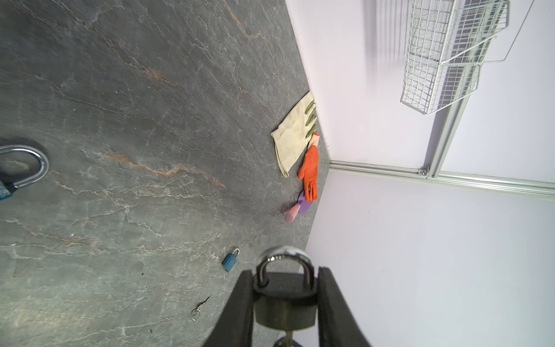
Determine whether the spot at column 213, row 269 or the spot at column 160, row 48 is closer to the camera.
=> spot at column 160, row 48
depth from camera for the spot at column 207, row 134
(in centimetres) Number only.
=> 31.0
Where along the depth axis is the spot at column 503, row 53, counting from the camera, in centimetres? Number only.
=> 39.9
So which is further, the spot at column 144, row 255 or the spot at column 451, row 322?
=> spot at column 451, row 322
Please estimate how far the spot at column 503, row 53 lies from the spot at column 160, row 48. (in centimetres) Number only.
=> 63.1
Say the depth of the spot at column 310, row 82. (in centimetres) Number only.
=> 63.4
